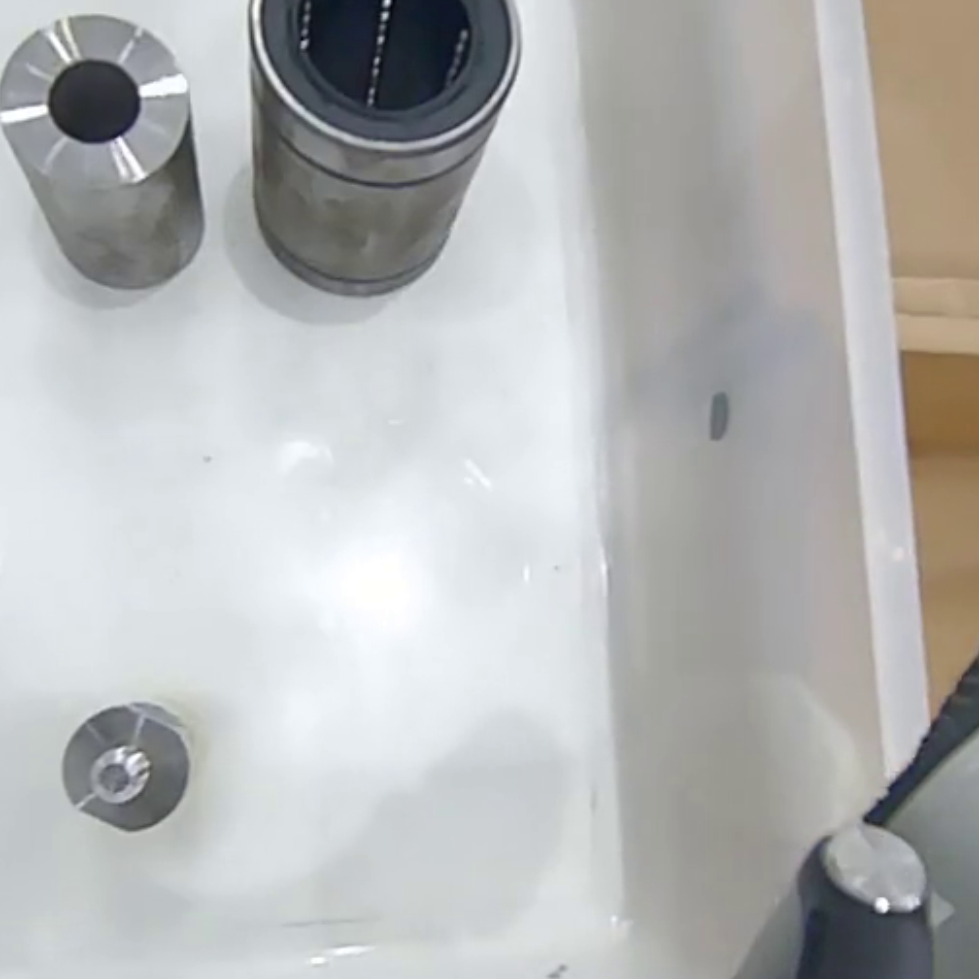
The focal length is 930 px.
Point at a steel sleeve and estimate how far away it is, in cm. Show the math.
Pixel: (101, 154)
Opposite edges: (31, 189), (191, 111)
Size in pixels = √((191 - 31)² + (189 - 111)²) = 178 px
Real size ≈ 3.7 cm
Distance from the camera = focal length × real size / size in pixels = 930 × 3.7 / 178 = 19.3 cm
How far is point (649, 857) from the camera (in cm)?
23.6
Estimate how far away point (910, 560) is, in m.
0.15
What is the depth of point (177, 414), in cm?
23.5
